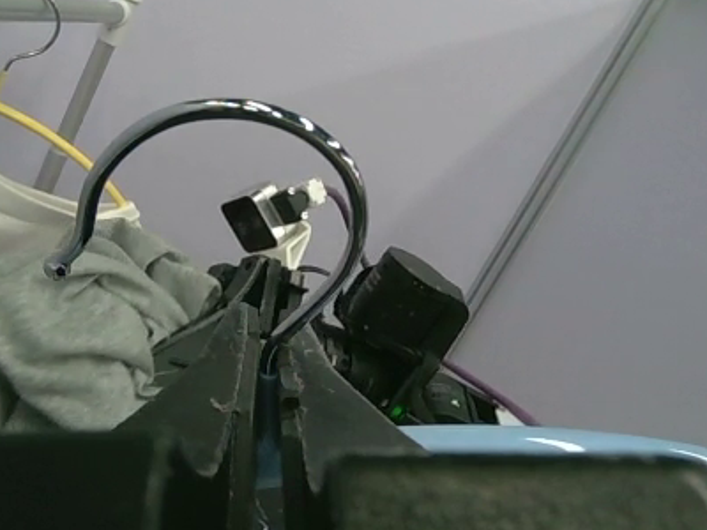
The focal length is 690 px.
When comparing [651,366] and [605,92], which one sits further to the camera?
[605,92]

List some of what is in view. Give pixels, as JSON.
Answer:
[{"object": "chrome hook", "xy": [248, 110]}]

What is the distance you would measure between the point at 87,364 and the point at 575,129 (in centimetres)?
111.3

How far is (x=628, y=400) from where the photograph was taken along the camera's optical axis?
1086 millimetres

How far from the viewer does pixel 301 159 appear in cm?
101.2

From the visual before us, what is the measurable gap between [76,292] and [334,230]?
2.602 ft

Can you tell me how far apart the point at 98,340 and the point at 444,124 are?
887 millimetres

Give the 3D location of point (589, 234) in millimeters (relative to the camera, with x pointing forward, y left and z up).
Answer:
(1202, -394, 54)

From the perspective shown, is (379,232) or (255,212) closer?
(255,212)

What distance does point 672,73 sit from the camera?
1154mm

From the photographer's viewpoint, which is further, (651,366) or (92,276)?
(651,366)

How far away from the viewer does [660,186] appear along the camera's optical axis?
1128 mm

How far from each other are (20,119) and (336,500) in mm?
492

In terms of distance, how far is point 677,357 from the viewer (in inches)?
41.23

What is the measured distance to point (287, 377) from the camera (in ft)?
0.337

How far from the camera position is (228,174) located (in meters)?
0.963

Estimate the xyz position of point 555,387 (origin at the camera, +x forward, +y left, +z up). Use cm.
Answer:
(118.2, -33.0, -20.1)

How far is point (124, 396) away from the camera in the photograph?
0.320m
